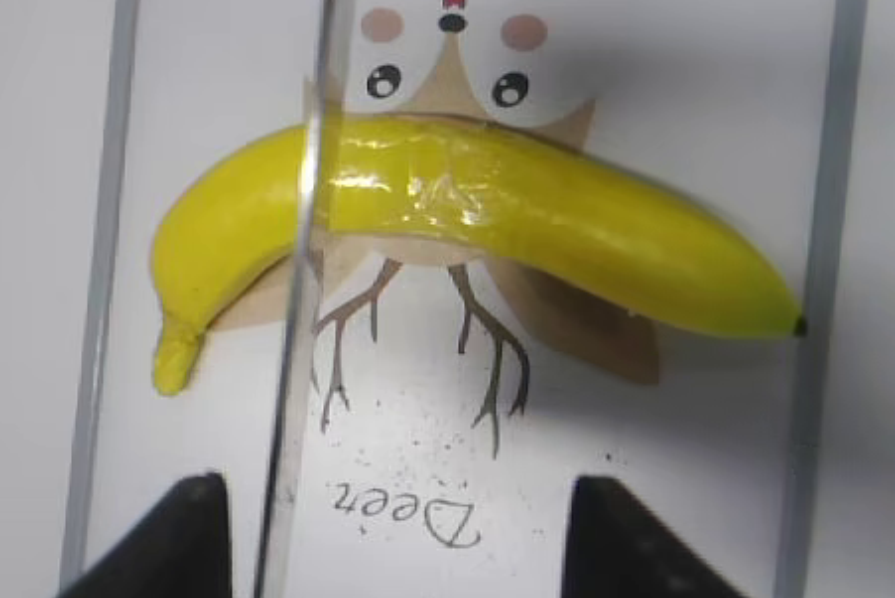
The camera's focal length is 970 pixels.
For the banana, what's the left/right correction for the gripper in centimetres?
right 3.9 cm
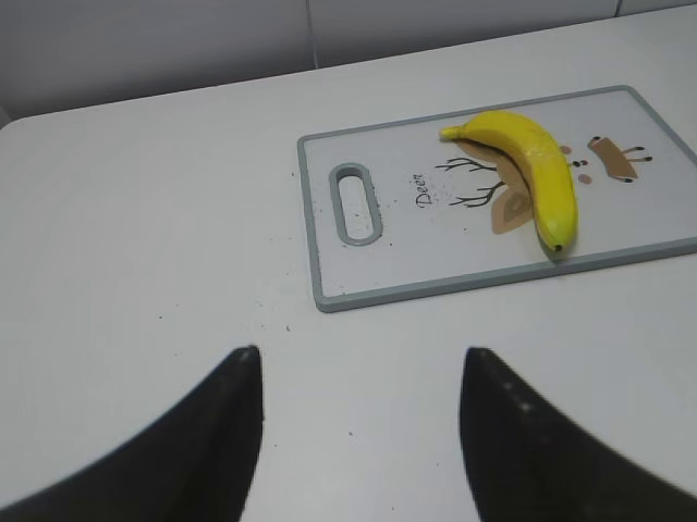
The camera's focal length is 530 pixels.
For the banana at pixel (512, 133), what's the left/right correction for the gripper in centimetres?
right 14.4 cm
